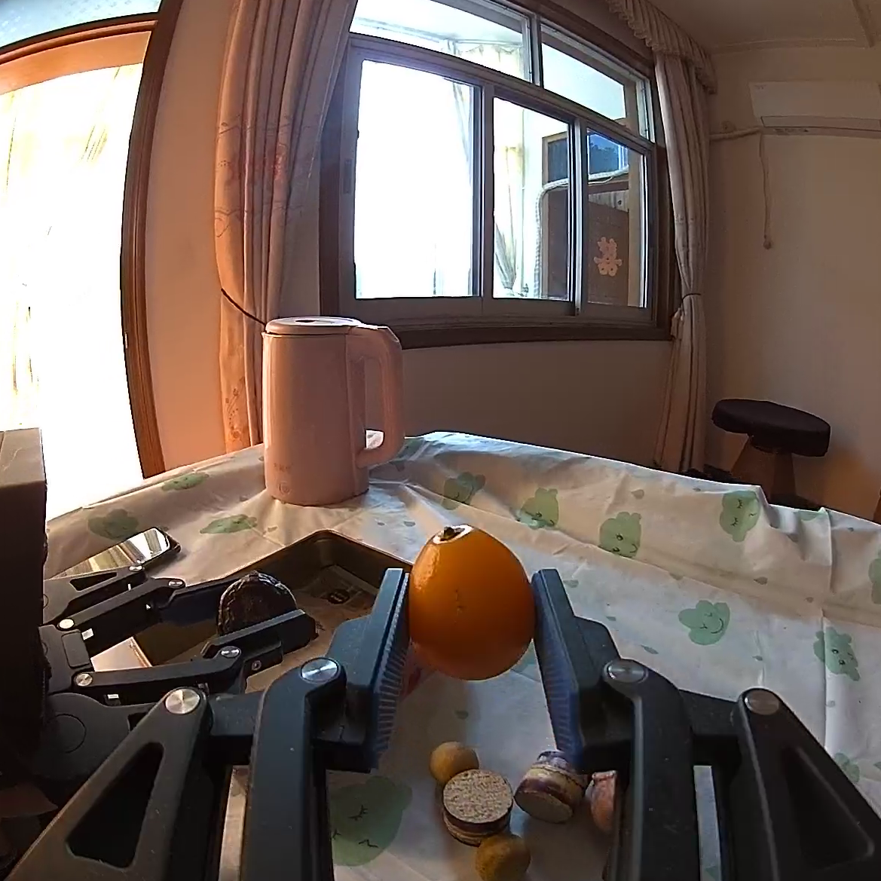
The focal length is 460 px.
Q1. If someone viewed this photo upside down, would the pink kettle look higher than the orange at (468,587) to them?
A: no B: yes
A1. A

Q2. If a vertical crop line were drawn between the orange at (468,587) and the pink kettle, which side, right or left, should you keep to retain the pink kettle?
A: right B: left
A2. B

Q3. If you ran a tape measure from the lens to each object, which of the orange at (468,587) or the pink kettle would give the larger reading?
A: the orange B: the pink kettle
A3. B

Q4. Loading items starting from the right side of the image, is the pink kettle loaded after or before the orange at (468,587)?
A: after B: before
A4. A

Q5. Would the pink kettle need a longer hook than the orange at (468,587) to pull it in to the camera?
A: no B: yes
A5. B

